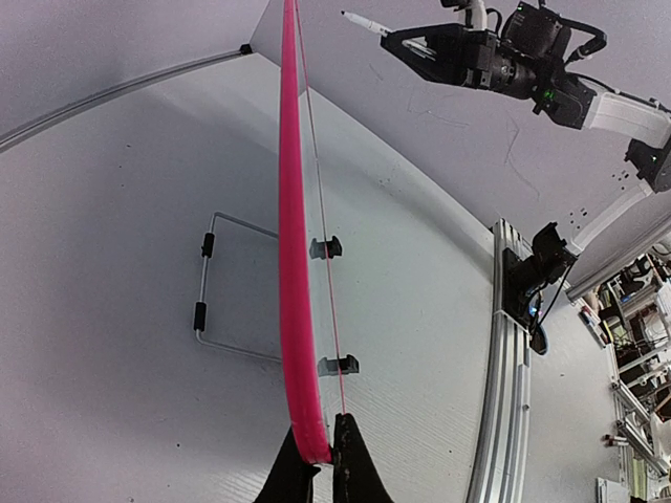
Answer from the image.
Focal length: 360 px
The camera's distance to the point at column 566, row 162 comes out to 64.8 centimetres.
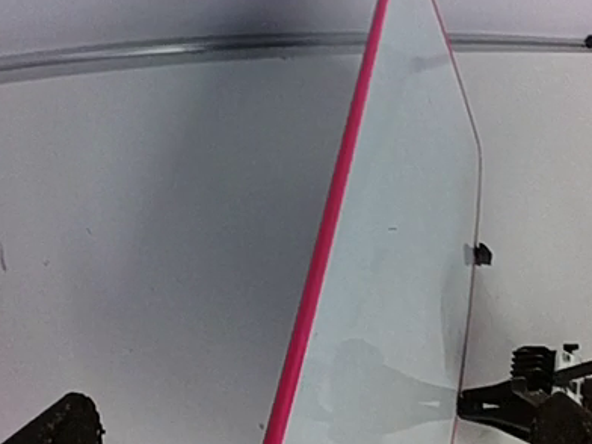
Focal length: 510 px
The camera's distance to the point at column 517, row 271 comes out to 53.9 centimetres.
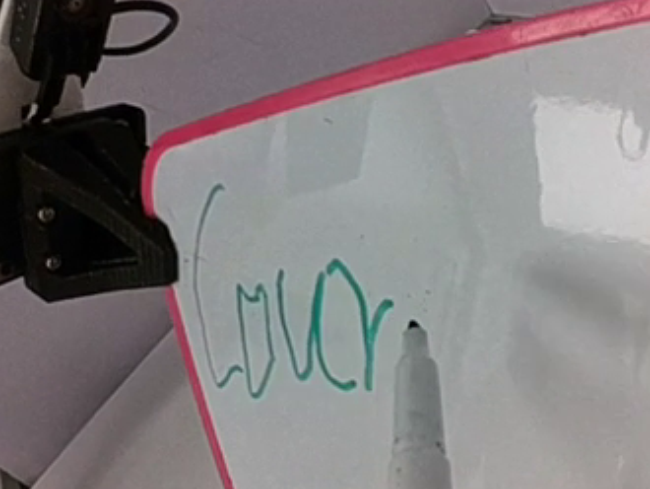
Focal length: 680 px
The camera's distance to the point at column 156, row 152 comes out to 23.0 centimetres.
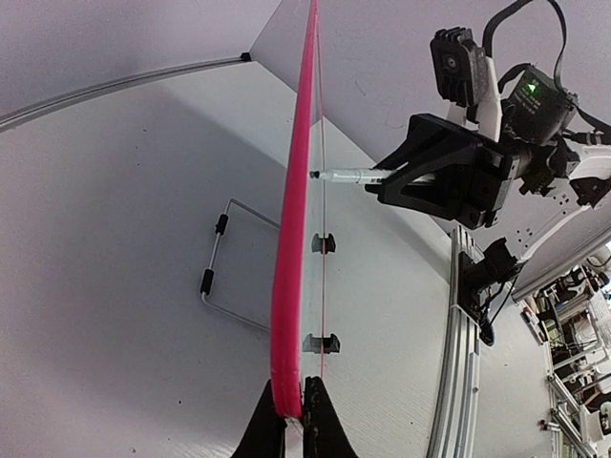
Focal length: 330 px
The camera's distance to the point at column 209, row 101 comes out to 55.3 centimetres.
